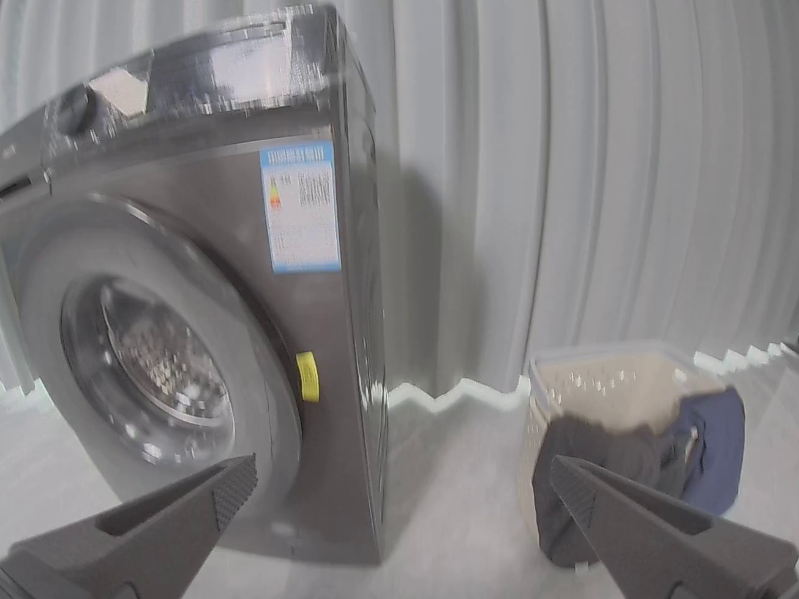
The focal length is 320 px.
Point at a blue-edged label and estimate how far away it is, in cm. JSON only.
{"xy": [296, 171], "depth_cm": 25.8}
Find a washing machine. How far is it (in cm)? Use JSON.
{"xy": [185, 213], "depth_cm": 27.1}
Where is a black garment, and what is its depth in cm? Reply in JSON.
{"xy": [643, 455], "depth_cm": 35.7}
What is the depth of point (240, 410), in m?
0.322
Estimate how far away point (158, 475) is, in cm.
38.7
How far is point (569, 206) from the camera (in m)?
0.789
